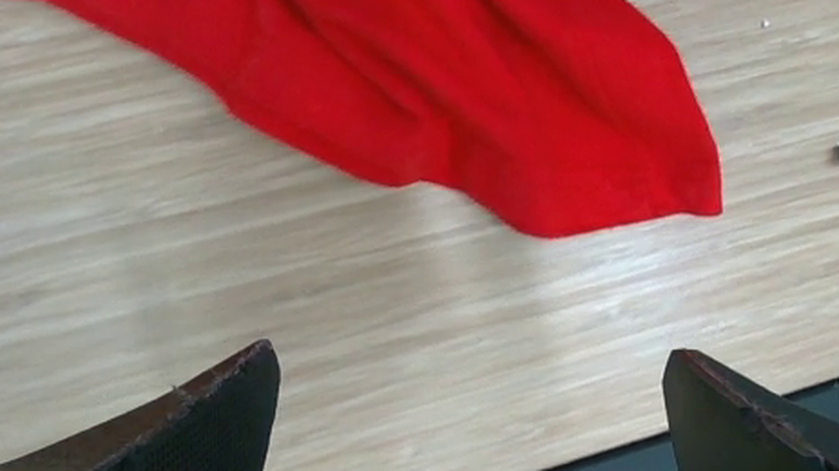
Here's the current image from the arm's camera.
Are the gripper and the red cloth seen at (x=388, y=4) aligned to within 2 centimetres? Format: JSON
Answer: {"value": false}
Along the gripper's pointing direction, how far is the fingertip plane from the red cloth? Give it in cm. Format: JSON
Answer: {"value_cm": 12}
